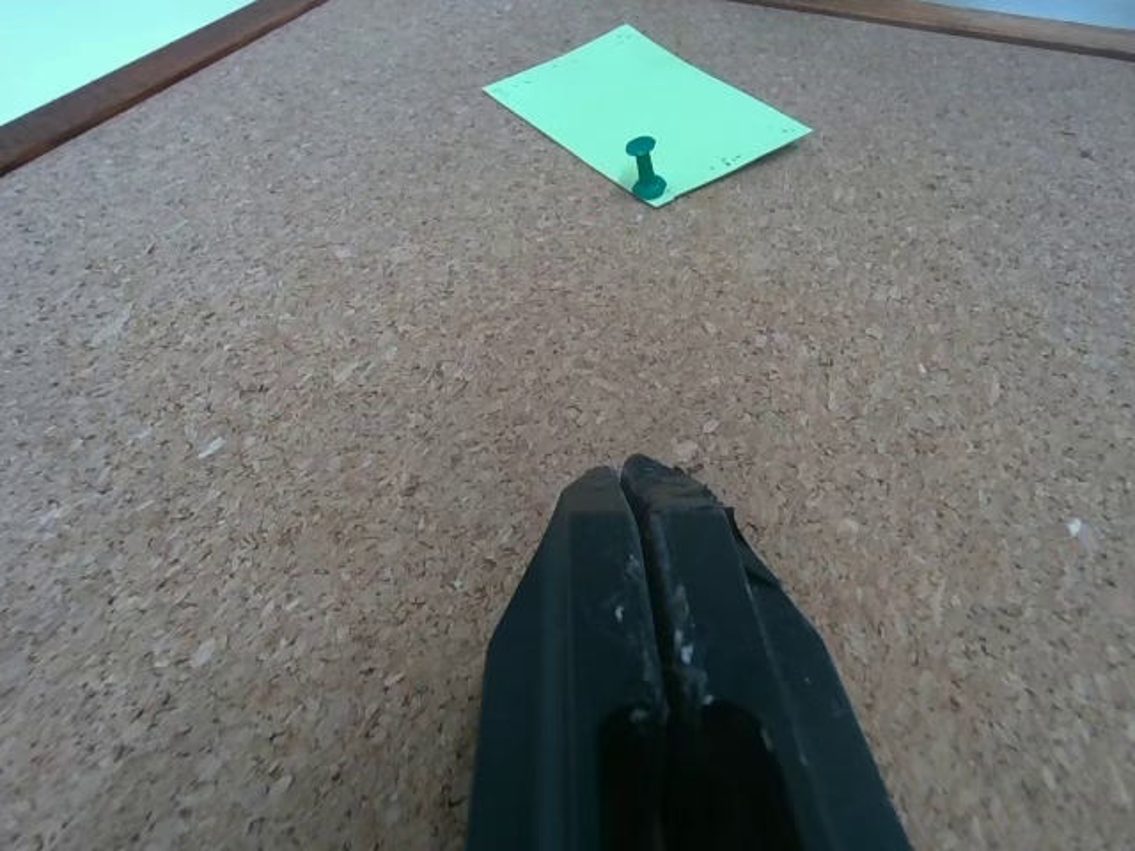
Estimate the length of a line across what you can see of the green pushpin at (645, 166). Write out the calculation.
Actual size ~ 1.5 cm
Opposite edges: (642, 136), (650, 200)
Size in pixels = sqrt((650 - 642)**2 + (200 - 136)**2) = 64 px
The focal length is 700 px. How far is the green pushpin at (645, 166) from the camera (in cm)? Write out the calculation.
Distance from the camera = focal length * actual size / size in pixels = 700 * 1.5 / 64 = 16.4 cm
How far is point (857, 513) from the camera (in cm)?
10.4
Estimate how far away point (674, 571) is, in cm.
6.7
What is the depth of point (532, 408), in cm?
11.8
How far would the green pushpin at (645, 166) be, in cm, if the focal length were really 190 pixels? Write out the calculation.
Distance from the camera = focal length * actual size / size in pixels = 190 * 1.5 / 64 = 4.5 cm
